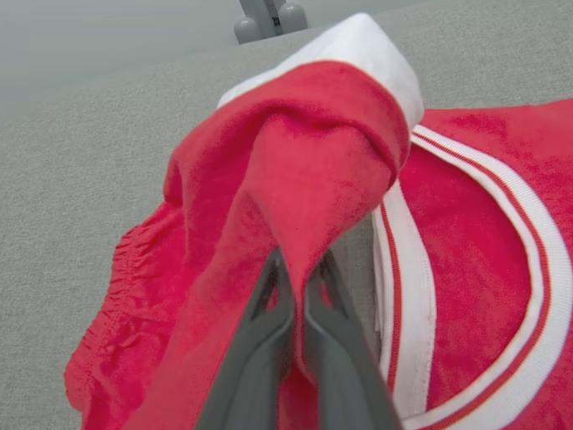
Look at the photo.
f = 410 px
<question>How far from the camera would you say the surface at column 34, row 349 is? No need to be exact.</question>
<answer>approximately 9 in</answer>
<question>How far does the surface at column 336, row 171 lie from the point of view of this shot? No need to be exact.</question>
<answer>approximately 4 in</answer>
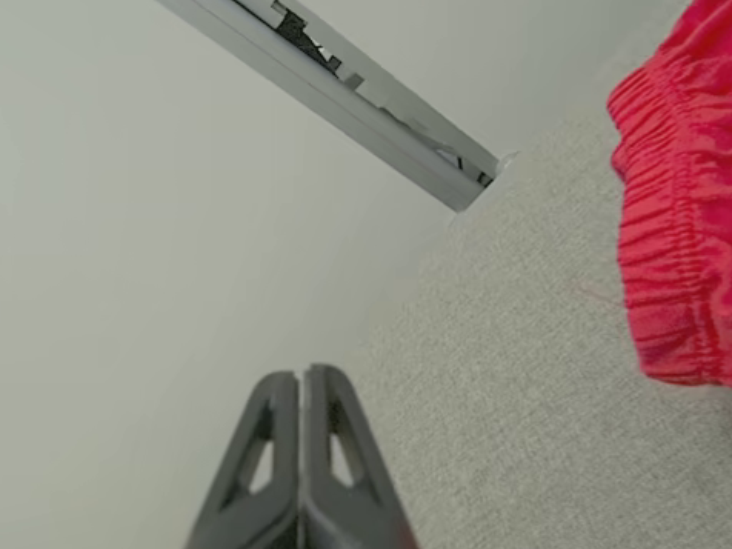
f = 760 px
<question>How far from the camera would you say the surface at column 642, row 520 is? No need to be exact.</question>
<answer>approximately 9 in</answer>
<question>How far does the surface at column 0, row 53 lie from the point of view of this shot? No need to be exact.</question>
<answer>approximately 26 in</answer>
